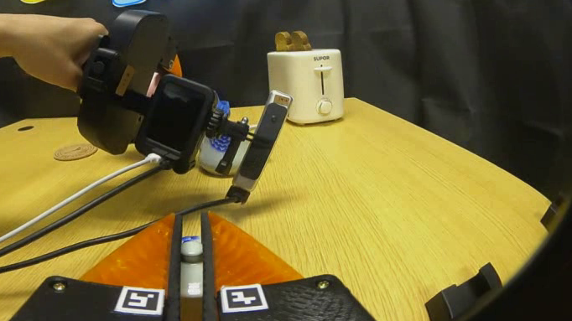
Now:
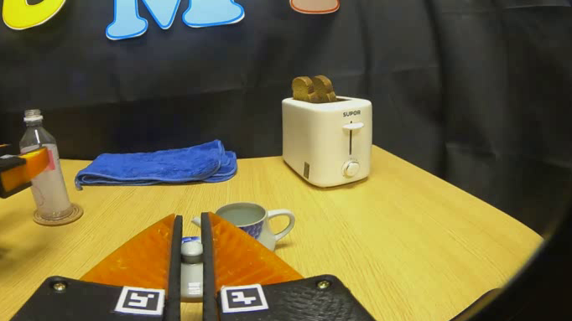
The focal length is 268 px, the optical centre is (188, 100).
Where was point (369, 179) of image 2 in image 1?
[344, 120]
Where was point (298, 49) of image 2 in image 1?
[282, 12]
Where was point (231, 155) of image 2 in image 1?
[225, 104]
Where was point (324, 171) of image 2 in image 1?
[301, 109]
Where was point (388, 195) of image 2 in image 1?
[365, 136]
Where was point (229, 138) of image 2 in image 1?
[222, 89]
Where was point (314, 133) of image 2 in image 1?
[291, 76]
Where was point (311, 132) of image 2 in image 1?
[289, 76]
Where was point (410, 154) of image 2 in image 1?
[390, 107]
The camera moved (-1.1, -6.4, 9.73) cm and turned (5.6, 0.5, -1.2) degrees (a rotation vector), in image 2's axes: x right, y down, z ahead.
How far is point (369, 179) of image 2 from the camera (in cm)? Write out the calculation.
Match in image 1: (344, 120)
Lens distortion: too large to triangulate
Estimated depth: about 39.6 cm
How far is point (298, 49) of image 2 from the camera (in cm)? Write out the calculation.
Match in image 1: (282, 12)
Lens distortion: too large to triangulate
Estimated depth: about 60.2 cm
